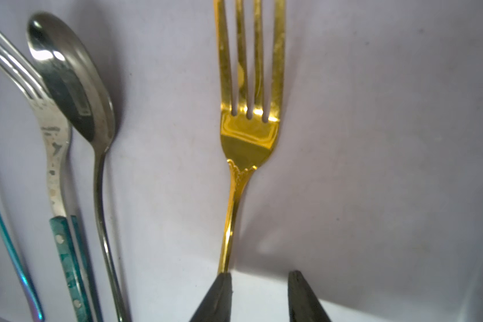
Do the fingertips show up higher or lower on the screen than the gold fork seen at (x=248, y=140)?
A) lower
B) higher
A
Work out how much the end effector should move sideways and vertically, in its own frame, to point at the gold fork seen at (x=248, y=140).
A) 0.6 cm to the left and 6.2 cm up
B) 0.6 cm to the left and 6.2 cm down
A
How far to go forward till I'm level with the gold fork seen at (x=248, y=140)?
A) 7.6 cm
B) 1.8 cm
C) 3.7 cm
B
